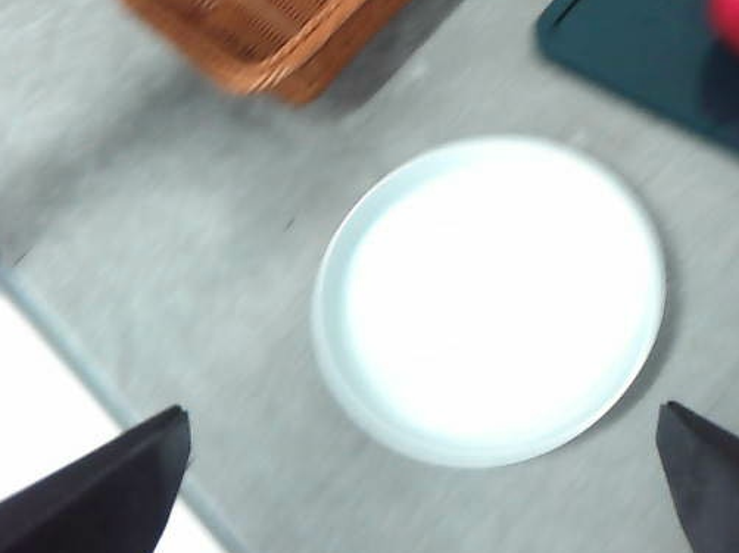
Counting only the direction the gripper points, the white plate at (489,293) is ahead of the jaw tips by 9.0 inches.
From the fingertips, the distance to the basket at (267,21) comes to 17.6 inches.
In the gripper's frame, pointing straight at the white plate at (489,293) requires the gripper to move down.
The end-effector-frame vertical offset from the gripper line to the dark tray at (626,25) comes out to 2.4 inches up.
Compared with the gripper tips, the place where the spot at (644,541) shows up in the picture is lower.
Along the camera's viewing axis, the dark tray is 16.1 inches out.
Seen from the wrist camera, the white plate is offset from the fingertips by 1.4 inches right.
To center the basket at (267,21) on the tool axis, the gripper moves 4.6 inches left and 2.5 inches up.
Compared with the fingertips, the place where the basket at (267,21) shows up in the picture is higher.
